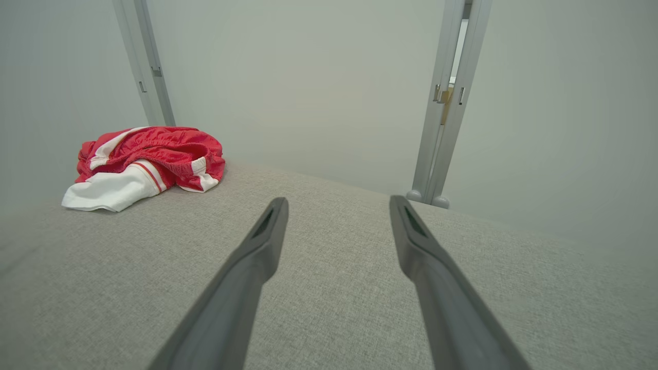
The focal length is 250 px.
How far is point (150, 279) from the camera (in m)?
0.233
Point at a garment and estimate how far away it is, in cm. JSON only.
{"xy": [147, 162], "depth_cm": 36.1}
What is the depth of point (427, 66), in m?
0.542
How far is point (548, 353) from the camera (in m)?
0.175
